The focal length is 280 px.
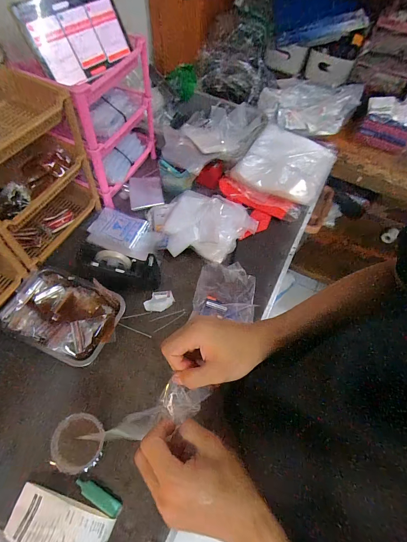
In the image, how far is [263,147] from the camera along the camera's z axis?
1.023 meters

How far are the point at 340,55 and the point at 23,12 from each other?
125.3cm

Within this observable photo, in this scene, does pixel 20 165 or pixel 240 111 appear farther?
pixel 240 111

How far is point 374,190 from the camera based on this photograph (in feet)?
4.000

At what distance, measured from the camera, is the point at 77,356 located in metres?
0.614

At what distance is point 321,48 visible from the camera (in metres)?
1.320

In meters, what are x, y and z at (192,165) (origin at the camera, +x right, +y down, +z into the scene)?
(-0.037, -0.326, 0.896)

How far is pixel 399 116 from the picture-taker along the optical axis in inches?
43.28

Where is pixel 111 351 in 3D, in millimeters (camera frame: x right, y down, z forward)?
(-216, 191, 642)

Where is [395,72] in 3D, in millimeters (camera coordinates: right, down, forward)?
(809, -840, 1291)

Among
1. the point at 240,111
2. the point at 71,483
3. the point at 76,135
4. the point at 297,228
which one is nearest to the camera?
the point at 71,483

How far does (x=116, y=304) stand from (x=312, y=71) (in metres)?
1.355

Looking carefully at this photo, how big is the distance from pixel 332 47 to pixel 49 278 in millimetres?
1497

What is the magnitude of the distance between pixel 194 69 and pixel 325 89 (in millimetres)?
516

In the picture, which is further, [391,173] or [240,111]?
[391,173]

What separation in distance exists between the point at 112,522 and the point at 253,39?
1.617 meters

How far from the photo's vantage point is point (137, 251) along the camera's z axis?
807 millimetres

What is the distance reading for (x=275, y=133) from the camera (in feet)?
3.476

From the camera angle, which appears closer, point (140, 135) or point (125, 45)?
point (125, 45)

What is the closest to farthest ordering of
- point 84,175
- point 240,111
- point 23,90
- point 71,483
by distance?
point 71,483 < point 23,90 < point 84,175 < point 240,111

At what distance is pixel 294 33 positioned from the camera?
4.219ft

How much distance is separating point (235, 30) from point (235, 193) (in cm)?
75.1

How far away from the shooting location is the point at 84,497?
49.4 cm
